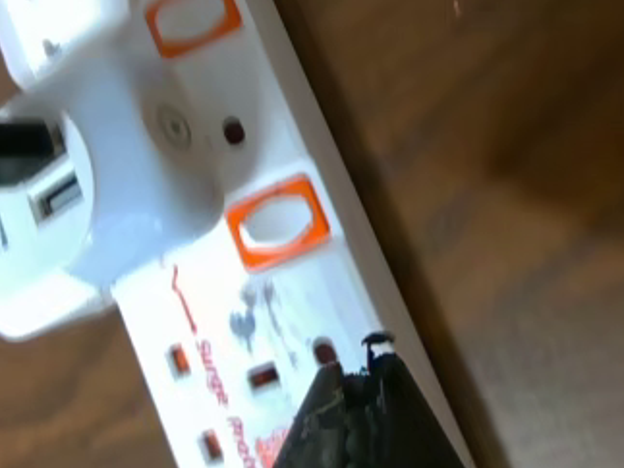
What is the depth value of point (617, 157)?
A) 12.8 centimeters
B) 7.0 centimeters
A) 12.8 centimeters
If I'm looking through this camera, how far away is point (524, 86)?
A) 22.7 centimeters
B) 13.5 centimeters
B) 13.5 centimeters
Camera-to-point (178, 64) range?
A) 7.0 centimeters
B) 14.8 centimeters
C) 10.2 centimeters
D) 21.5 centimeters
B) 14.8 centimeters
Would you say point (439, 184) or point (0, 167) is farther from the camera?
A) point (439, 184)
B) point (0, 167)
A) point (439, 184)
